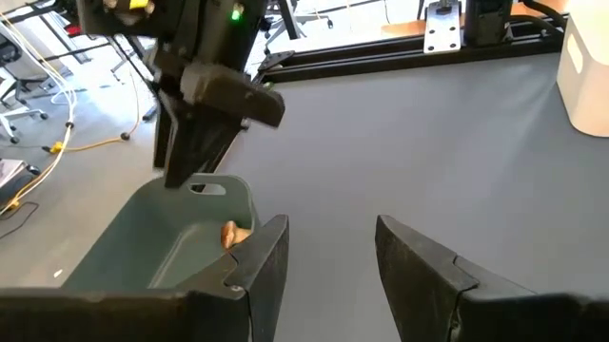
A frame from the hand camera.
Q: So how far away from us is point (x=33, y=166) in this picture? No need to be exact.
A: Approx. 2.33 metres.
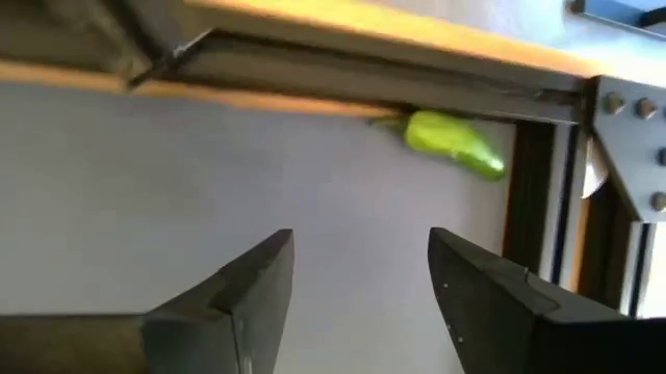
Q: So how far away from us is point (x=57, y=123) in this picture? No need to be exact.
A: Approx. 0.11 metres.
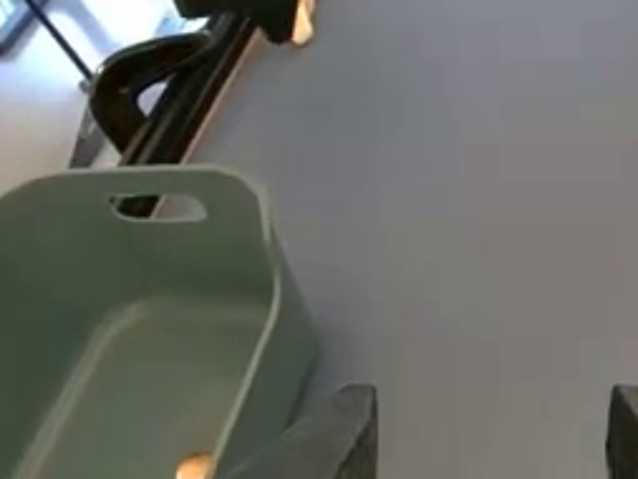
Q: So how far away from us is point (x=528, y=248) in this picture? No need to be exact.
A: Approx. 0.32 metres.
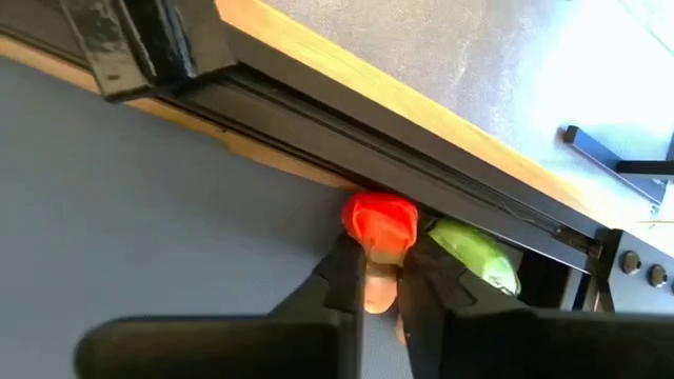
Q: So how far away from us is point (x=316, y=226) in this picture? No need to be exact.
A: Approx. 0.11 metres.
